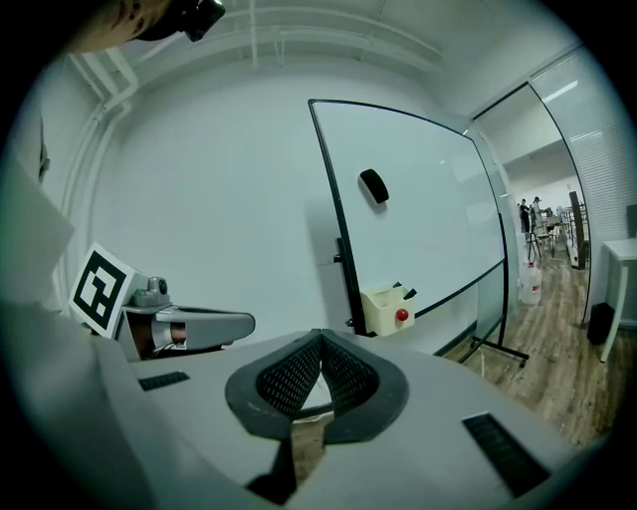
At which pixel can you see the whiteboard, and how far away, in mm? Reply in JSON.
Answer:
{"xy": [418, 218], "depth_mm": 480}

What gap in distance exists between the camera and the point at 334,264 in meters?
0.85

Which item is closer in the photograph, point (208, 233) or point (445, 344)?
point (208, 233)

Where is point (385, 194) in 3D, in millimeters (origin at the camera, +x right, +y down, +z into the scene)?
(203, -181, 424)

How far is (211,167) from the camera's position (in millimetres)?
735

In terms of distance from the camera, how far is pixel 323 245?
84.4cm

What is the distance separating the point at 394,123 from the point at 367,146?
0.25 metres

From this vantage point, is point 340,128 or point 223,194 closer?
point 340,128

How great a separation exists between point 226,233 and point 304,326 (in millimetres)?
679

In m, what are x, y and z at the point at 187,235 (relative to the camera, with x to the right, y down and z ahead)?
(-0.762, -0.104, 0.702)

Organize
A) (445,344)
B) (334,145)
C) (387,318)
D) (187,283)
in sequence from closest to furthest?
(387,318), (334,145), (187,283), (445,344)

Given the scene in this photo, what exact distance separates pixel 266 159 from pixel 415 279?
0.98 metres

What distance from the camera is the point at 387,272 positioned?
0.45 metres

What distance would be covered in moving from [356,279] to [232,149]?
103.8 cm

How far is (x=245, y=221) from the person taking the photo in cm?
76.8

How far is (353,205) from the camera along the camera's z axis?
17.27 inches

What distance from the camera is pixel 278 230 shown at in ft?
2.63

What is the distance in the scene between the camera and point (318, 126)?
1.421 ft
